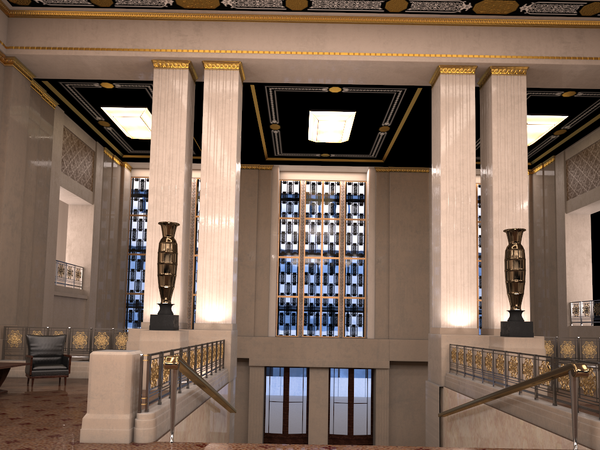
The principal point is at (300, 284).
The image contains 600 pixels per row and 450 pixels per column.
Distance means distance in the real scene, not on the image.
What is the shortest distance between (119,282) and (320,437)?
26.9 ft

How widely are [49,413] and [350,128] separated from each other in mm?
10771

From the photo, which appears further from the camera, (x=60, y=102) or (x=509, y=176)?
(x=60, y=102)

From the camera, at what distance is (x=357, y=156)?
16496mm

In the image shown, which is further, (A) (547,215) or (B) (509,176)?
(A) (547,215)

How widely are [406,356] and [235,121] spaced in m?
9.35

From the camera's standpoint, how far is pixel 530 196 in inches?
670

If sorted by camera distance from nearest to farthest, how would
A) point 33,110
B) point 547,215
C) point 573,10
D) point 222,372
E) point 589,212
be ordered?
1. point 222,372
2. point 573,10
3. point 33,110
4. point 589,212
5. point 547,215

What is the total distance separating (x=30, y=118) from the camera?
11363mm

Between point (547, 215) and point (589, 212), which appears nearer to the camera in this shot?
point (589, 212)

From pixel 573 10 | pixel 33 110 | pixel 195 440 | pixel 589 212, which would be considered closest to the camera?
pixel 195 440

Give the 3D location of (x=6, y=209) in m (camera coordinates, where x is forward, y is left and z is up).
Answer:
(10.27, 5.85, 1.49)

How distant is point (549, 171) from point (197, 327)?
1217 centimetres

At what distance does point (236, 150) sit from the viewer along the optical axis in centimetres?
1028

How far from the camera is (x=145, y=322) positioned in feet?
32.8

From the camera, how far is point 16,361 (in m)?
9.83

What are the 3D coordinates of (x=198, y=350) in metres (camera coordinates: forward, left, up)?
(7.22, 1.42, -0.93)

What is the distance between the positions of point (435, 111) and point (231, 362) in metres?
6.63

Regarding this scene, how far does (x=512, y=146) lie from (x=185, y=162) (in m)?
6.54

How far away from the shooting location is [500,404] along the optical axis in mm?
6952

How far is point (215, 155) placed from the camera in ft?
33.7

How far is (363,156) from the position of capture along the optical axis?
16.5 meters

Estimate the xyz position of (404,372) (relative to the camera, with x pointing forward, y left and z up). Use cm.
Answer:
(1688, -342, -290)
